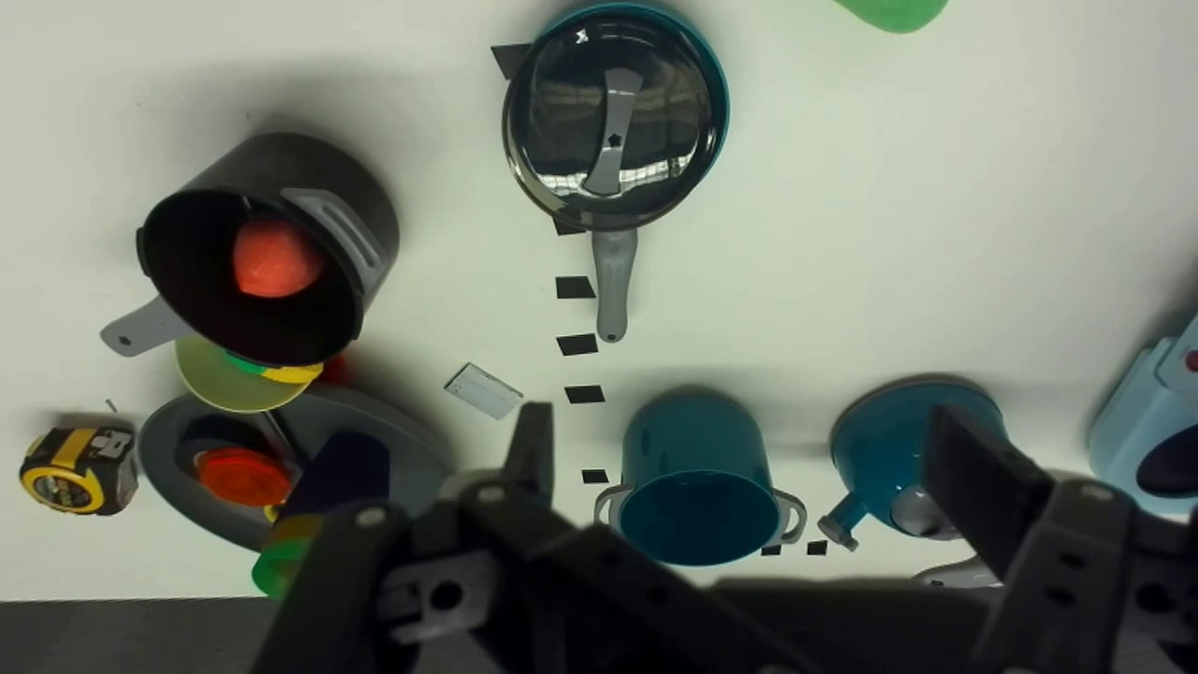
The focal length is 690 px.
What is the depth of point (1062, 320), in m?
0.465
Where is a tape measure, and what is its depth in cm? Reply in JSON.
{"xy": [79, 469], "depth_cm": 52.7}
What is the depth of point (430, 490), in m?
0.574
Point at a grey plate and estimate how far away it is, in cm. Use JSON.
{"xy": [412, 451], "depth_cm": 54.6}
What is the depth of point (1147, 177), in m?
0.397
